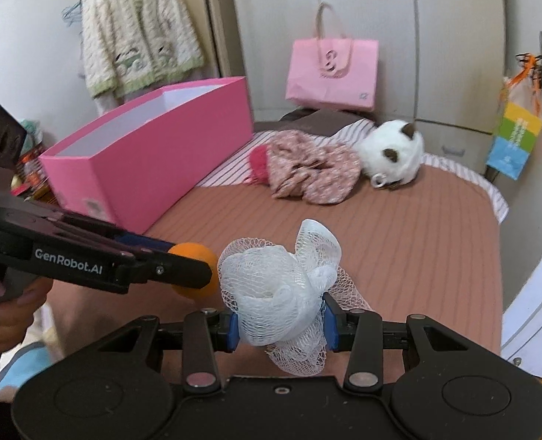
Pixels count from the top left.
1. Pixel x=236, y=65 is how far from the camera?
about 123.8cm
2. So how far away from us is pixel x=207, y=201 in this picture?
about 32.3cm
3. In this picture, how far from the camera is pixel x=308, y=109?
about 98.1cm
